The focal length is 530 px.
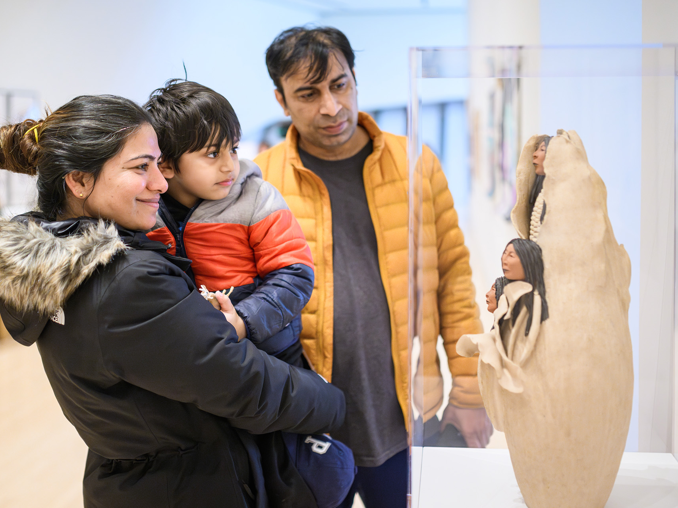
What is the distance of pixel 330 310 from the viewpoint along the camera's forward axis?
141 centimetres

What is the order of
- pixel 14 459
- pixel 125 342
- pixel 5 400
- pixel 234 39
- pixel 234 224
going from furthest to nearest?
pixel 234 39, pixel 5 400, pixel 14 459, pixel 234 224, pixel 125 342

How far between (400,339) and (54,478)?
2157 mm

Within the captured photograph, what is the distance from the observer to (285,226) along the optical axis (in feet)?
3.79

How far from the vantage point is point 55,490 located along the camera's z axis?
2.49 metres

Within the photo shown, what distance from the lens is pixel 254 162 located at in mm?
1538

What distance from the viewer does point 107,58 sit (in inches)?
172

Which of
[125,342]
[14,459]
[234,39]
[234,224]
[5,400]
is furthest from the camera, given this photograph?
[234,39]

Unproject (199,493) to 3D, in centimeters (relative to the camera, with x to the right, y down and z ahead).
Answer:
(-26, 44, 97)

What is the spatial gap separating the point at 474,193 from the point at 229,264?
531 mm

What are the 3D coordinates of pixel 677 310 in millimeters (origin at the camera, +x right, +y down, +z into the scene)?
(568, 94, 897)

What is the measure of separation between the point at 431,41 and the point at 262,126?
2539 mm

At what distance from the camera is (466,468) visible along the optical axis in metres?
0.98

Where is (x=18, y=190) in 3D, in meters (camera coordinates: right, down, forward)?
(-2.79, -0.56, 4.51)

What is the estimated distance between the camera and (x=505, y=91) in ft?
2.97

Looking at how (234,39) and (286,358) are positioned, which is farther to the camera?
(234,39)

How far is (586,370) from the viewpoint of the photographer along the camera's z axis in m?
0.85

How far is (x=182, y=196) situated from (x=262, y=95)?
5351mm

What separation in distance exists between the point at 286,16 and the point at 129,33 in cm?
254

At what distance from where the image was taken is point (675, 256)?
0.89 meters

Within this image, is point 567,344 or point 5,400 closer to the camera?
point 567,344

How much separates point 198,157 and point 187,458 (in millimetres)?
599

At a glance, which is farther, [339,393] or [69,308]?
[339,393]
